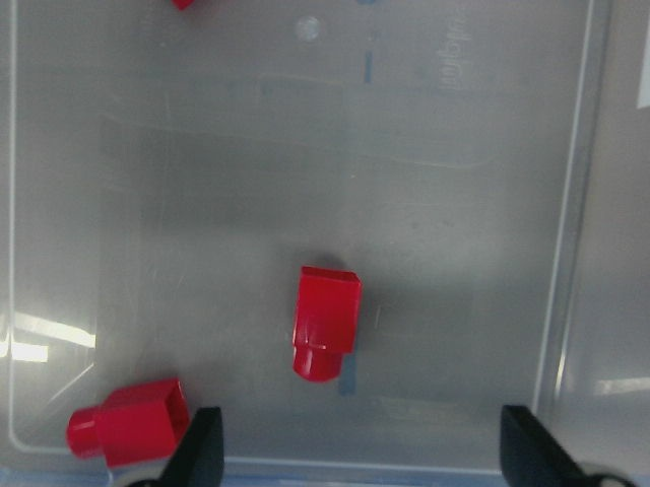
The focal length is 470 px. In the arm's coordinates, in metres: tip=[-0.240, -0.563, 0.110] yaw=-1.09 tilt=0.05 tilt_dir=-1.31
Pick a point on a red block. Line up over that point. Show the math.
Red block: pixel (328, 293)
Spot straight below the gripper: (345, 342)
Gap right in the picture ≈ -0.009 m
Gap up in the picture ≈ 0.025 m
Picture right, in the arm's axes = (cos(yaw), sin(yaw)) = (cos(-1.09), sin(-1.09)) = (0.462, -0.887)
Picture up, in the arm's axes = (-sin(yaw), cos(yaw)) = (0.887, 0.462)
Move = gap right * picture right + gap up * picture up = -0.009 * (0.462, -0.887) + 0.025 * (0.887, 0.462) = (0.018, 0.020) m
New position = tip + move = (-0.240, -0.563) + (0.018, 0.020) = (-0.222, -0.543) m
Length of the move = sqrt(0.018^2 + 0.020^2) = 0.027 m
Already lined up (within 0.02 m)? 0.027 >= 0.02, so no
